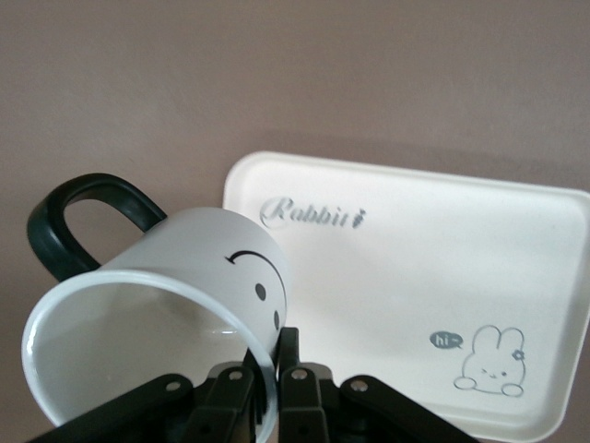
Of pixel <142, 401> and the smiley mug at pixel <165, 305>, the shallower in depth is pixel <142, 401>.
